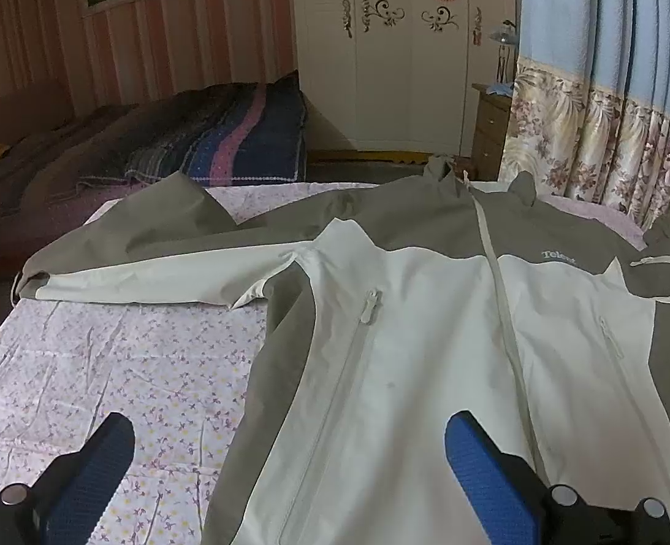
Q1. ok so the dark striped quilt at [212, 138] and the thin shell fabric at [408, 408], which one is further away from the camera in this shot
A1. The dark striped quilt.

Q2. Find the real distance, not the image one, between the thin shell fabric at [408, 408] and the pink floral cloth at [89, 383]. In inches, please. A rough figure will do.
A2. 11 in.

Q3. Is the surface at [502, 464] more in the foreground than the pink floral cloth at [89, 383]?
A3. Yep.

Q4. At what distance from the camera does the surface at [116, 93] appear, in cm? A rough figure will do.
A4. 277 cm.

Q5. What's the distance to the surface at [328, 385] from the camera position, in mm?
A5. 252 mm.

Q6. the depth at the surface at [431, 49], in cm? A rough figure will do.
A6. 228 cm.

